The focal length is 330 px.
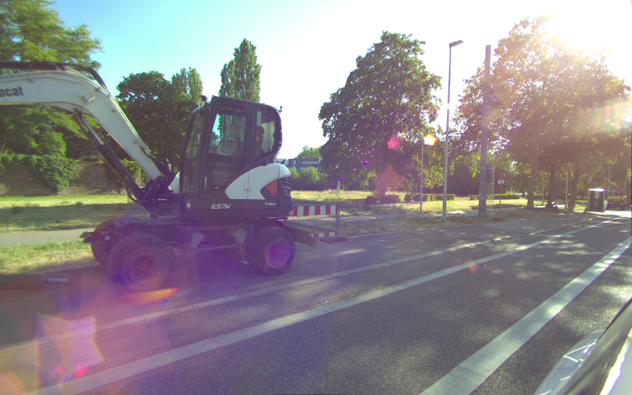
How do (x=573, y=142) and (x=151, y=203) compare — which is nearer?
(x=151, y=203)

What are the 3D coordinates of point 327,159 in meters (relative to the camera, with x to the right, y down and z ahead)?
(1.64, -3.50, 34.77)

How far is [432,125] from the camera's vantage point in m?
30.8

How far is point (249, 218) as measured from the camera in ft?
20.2

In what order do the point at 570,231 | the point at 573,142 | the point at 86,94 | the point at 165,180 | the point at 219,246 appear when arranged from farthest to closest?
the point at 573,142
the point at 570,231
the point at 219,246
the point at 165,180
the point at 86,94

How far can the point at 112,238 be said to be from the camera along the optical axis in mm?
4794

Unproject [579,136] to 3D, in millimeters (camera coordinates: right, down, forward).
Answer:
(24388, -5003, 29746)

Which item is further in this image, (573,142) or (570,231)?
(573,142)

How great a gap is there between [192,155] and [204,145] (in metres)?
0.24

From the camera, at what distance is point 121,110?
5023 millimetres

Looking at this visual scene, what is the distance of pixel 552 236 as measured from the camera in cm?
1217

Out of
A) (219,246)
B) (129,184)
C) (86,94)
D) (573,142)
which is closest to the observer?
(86,94)

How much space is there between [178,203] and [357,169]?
26572 mm

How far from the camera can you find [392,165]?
27975 mm

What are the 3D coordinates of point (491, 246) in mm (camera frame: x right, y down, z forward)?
(5286, 1492, 9628)

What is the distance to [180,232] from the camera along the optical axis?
17.0 ft

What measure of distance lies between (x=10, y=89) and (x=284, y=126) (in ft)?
12.2

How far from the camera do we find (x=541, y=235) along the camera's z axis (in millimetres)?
12287

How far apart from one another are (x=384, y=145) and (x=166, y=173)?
25527 millimetres

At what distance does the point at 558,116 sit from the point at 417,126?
11160 millimetres

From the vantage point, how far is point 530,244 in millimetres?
10203

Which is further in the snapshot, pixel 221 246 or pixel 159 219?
pixel 221 246

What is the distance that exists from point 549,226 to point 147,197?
17423 millimetres
